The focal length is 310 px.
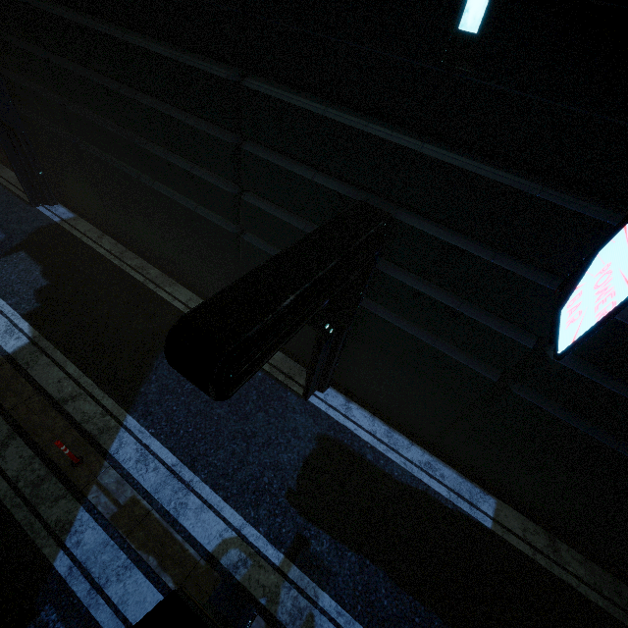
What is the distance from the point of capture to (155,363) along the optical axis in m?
7.84

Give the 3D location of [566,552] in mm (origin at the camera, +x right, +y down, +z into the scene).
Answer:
(5177, 4896, 6434)

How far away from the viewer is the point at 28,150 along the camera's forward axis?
1020cm

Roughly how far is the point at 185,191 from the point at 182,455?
18.9ft

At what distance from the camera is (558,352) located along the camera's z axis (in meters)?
2.92

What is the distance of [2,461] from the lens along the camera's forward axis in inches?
232

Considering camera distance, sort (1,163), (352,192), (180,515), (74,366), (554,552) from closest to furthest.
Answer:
(352,192)
(180,515)
(554,552)
(74,366)
(1,163)

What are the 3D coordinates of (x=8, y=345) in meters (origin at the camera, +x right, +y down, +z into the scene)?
(-7.34, 0.77, 7.54)

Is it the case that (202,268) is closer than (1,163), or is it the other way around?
(202,268)

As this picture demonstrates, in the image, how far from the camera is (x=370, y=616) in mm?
5262

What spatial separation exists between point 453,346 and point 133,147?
27.1ft

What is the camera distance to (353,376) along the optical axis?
25.4 feet

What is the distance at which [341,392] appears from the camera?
8148 millimetres

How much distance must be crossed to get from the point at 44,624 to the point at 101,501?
1589mm

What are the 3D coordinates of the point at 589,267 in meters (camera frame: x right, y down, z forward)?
(2.96, -0.50, 3.38)

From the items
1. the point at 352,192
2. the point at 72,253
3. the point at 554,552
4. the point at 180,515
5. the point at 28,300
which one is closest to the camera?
the point at 352,192

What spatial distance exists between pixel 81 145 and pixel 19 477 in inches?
324

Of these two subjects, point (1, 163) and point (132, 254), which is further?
point (1, 163)

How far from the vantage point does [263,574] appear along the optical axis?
17.7 ft

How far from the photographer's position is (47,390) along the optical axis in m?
6.98

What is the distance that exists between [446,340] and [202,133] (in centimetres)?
589

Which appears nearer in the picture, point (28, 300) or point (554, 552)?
point (554, 552)

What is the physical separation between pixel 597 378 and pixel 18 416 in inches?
407
